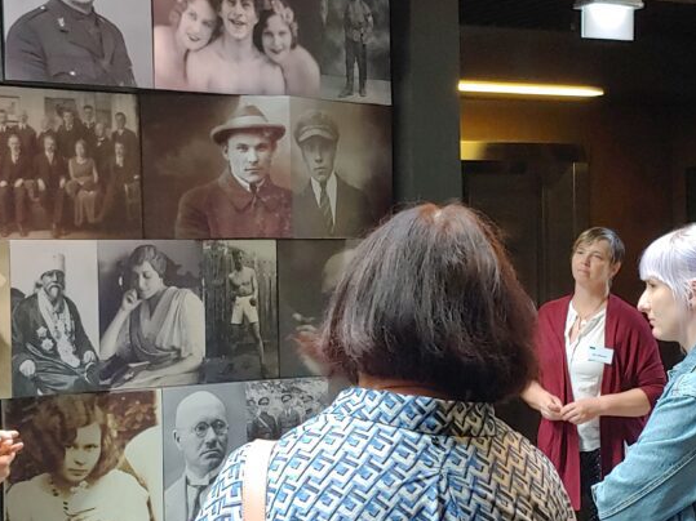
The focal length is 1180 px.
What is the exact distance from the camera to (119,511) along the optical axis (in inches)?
164

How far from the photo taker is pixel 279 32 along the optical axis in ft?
14.8

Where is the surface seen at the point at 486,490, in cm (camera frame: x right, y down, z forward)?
(18, 29, 150)

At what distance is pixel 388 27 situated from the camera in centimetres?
482

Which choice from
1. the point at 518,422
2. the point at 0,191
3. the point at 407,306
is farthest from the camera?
the point at 518,422

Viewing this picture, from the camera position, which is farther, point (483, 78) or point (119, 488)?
point (483, 78)

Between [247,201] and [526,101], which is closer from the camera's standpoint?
[247,201]

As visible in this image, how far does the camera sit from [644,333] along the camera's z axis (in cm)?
509

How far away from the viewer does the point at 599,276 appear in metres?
5.17

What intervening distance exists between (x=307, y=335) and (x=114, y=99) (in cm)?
280

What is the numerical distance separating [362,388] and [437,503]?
0.59 ft

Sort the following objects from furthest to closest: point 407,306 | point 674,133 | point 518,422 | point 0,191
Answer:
point 674,133
point 518,422
point 0,191
point 407,306

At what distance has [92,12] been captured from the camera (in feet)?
13.5

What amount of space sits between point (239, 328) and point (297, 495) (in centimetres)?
301

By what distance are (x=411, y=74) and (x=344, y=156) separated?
45 centimetres

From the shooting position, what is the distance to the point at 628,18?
5575 millimetres

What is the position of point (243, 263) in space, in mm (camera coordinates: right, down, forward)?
(-391, 12, 4443)

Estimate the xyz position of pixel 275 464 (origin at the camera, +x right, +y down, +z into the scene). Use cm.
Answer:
(-9, 25, 146)

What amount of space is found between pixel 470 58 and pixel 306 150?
3.21m

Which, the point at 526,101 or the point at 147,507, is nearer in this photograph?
the point at 147,507

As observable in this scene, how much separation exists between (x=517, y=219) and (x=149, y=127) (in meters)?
4.16

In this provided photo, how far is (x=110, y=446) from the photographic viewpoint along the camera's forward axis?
4.15 meters

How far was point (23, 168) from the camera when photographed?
13.2 ft
